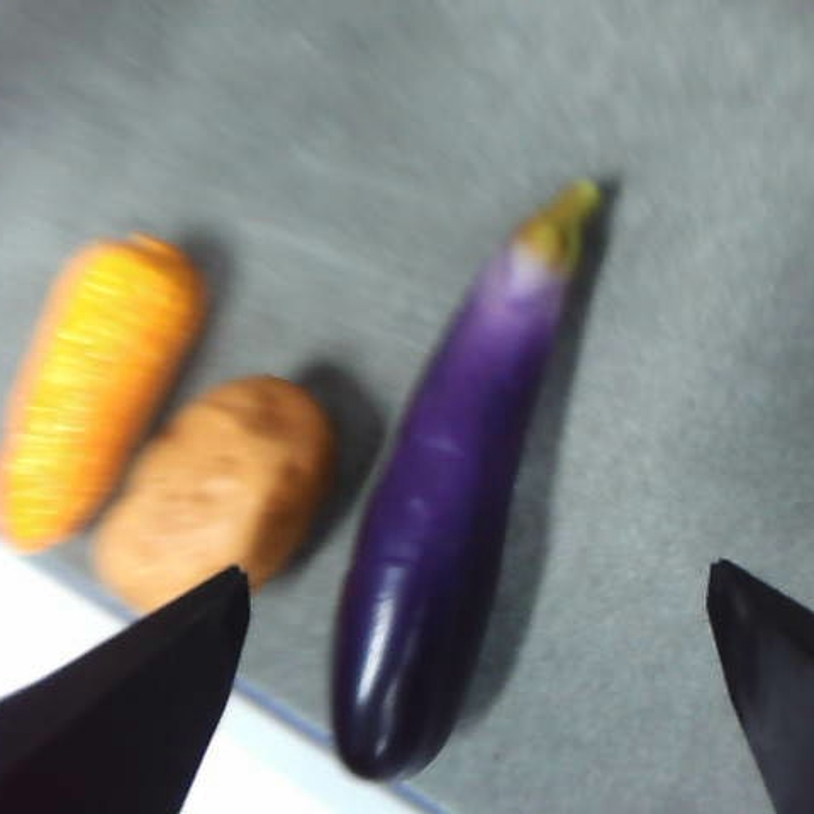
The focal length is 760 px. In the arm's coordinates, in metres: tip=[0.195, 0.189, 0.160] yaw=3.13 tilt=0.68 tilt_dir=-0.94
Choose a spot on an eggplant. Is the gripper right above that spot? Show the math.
Eggplant: at (418, 594)
Where the gripper would land: (659, 559)
Gap right in the image ≈ -0.059 m
Gap up in the image ≈ -0.010 m
Image right, in the arm's axes = (cos(yaw), sin(yaw)) = (cos(3.13), sin(3.13)) = (-1.000, 0.012)
Image up, in the arm's axes = (-sin(yaw), cos(yaw)) = (-0.012, -1.000)
Move = gap right × image right + gap up × image up = -0.059 × (-1.000, 0.012) + (-0.010) × (-0.012, -1.000) = (0.059, 0.009) m
Target = tip + move = (0.195, 0.189) + (0.059, 0.009) = (0.254, 0.198) m
Distance to move = √(0.059² + 0.009²) = 0.060 m
Lined up (within 0.02 m)? 0.060 ≥ 0.02, so no
